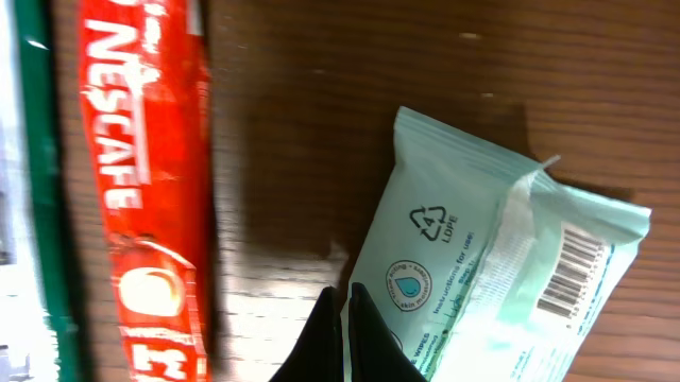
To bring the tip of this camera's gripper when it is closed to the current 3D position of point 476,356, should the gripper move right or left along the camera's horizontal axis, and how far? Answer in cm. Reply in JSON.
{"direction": "right", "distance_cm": 4.7}

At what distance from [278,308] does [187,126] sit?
0.210 ft

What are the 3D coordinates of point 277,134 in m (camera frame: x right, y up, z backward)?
(-0.017, 0.016, -0.101)

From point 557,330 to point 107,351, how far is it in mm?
151

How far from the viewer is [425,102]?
10.2 cm

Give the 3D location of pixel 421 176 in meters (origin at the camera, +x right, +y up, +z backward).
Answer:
(0.025, 0.004, -0.101)

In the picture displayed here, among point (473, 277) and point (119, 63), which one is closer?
point (119, 63)

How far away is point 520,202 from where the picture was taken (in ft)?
0.343

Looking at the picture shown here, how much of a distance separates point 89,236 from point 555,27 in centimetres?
15.2

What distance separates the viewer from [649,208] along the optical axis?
114 mm

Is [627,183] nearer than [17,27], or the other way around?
[17,27]

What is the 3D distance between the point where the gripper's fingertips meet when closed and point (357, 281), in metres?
0.017

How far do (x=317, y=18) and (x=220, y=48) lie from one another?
0.028 m

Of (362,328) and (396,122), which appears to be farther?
(396,122)

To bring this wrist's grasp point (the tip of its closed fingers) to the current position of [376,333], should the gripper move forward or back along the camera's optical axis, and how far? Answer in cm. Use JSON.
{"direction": "back", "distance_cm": 2.8}

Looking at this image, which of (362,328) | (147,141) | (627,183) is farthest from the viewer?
(627,183)

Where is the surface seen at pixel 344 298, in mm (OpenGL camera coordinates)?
(3, -37, -115)

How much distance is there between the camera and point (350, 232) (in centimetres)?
11.0

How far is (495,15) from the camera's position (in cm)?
9.8

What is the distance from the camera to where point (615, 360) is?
0.419 feet

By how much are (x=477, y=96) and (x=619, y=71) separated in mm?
45

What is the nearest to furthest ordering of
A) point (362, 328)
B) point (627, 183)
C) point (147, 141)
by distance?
point (362, 328)
point (147, 141)
point (627, 183)

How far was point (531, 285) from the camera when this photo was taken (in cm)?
10.9

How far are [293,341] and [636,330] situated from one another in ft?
0.410

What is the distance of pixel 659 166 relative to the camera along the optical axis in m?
0.111

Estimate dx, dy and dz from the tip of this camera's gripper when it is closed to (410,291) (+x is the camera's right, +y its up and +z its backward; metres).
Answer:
(0.023, 0.003, -0.012)

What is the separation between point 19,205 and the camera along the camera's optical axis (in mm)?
89
